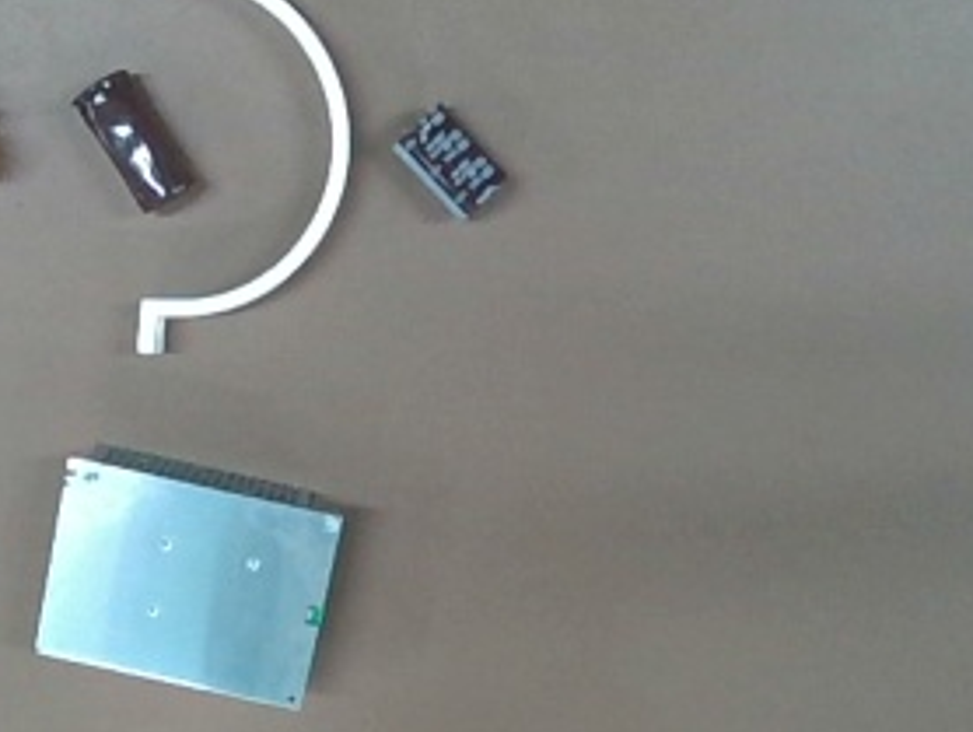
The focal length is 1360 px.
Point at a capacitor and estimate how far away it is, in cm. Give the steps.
Location: (134, 141)
Opposite edges: (98, 78), (178, 206)
Size in the image = sqrt((178 - 98)^2 + (206 - 78)^2) = 151 px
Real size: about 6.7 cm
Distance from the camera = focal length * real size / size in the image = 1360 * 6.7 / 151 = 60.3 cm
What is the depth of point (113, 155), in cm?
61.7
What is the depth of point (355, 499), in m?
0.66
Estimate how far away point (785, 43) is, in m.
0.61
